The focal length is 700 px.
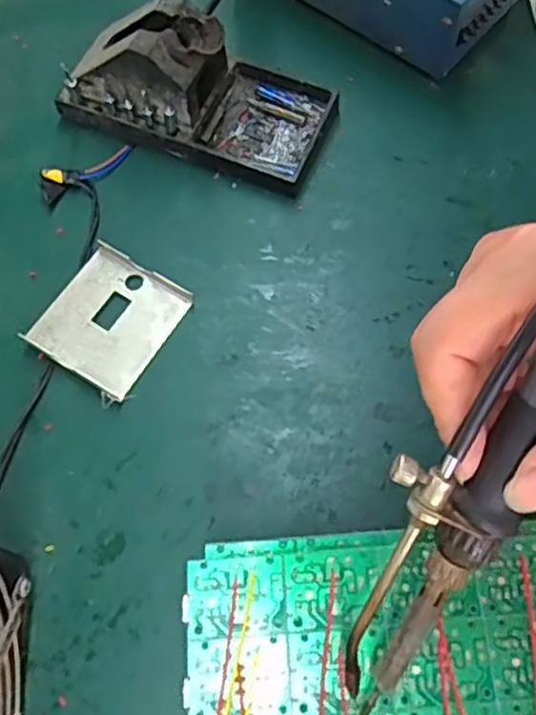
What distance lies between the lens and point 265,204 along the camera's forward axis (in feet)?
1.342

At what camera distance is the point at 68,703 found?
329 millimetres

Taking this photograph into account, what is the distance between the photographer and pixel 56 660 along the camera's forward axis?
0.336m

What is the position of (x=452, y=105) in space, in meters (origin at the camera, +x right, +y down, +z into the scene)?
(0.119, -0.162, 0.432)

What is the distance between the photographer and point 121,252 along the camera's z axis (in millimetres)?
402

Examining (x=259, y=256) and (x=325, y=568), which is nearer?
(x=325, y=568)

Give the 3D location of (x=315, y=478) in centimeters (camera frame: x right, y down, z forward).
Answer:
(2.3, 5.7, 35.6)

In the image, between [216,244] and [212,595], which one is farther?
[216,244]

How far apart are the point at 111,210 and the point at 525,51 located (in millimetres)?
299

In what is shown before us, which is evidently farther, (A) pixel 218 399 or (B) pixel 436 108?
(B) pixel 436 108

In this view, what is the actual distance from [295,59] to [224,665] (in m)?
0.377

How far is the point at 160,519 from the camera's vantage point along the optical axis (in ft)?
1.156

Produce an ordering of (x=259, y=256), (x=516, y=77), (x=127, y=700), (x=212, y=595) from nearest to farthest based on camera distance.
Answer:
1. (x=212, y=595)
2. (x=127, y=700)
3. (x=259, y=256)
4. (x=516, y=77)

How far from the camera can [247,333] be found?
38.4 cm

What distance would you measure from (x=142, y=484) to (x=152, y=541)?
0.027m

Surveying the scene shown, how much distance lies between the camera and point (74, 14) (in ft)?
1.587

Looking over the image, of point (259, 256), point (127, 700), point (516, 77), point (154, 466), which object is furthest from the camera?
point (516, 77)

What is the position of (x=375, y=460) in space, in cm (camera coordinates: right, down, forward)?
(5.3, 4.9, 35.5)

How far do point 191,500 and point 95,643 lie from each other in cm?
7.2

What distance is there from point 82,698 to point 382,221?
10.93 inches

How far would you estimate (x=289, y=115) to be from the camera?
0.424 metres

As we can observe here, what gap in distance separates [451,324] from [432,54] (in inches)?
11.61

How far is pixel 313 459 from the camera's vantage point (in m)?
0.359
